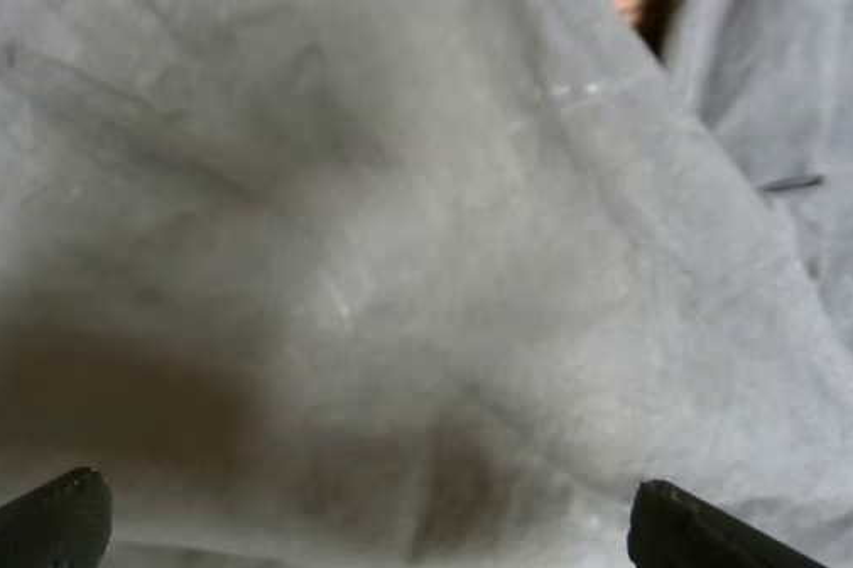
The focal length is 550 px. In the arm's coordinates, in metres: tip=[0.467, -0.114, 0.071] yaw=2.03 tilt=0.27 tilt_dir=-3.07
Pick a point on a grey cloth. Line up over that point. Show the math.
Grey cloth: pixel (372, 305)
Where the gripper would land: (345, 364)
Error right in the picture: about 0.008 m
Error up in the picture: about 0.019 m
Picture right, in the arm's axes = (cos(yaw), sin(yaw)) = (cos(2.03), sin(2.03)) = (-0.443, 0.896)
Picture up, in the arm's axes = (-sin(yaw), cos(yaw)) = (-0.896, -0.443)
Move = error right * picture right + error up * picture up = 0.008 * (-0.443, 0.896) + 0.019 * (-0.896, -0.443) = (-0.021, -0.001) m
Target = tip + move = (0.467, -0.114) + (-0.021, -0.001) = (0.446, -0.115) m
Distance to move = sqrt((-0.021)^2 + (-0.001)^2) = 0.021 m
Lined up before moving (within 0.02 m)? 0.021 >= 0.02, so no
